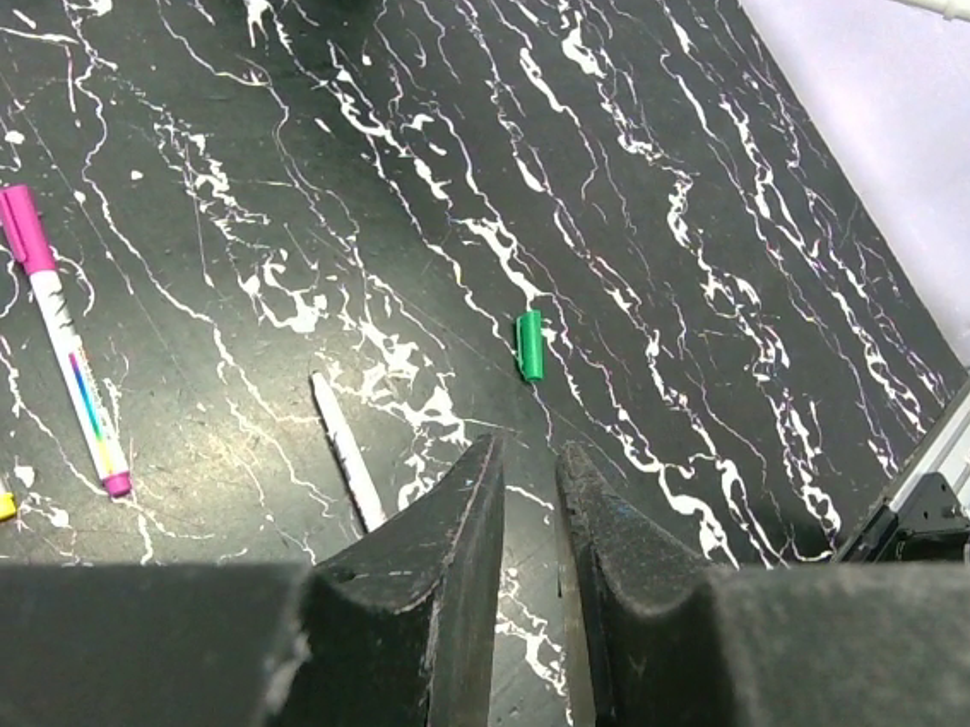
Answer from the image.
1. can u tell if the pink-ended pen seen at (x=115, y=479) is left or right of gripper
Left
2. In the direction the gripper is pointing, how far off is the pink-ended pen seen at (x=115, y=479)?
58 mm
